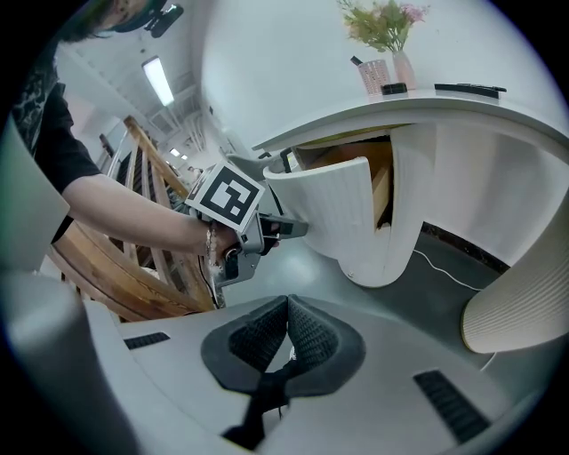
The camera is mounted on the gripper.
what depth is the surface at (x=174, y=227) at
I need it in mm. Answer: It's roughly 157 mm from the lens.
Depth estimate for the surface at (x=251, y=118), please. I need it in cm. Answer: Depth: 134.9 cm.
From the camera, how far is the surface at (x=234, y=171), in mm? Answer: About 153 mm.
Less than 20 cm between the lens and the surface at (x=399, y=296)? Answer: No
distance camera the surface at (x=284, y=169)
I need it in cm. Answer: I'd say 84.9 cm.
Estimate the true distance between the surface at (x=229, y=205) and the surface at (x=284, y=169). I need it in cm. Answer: roughly 78.3 cm
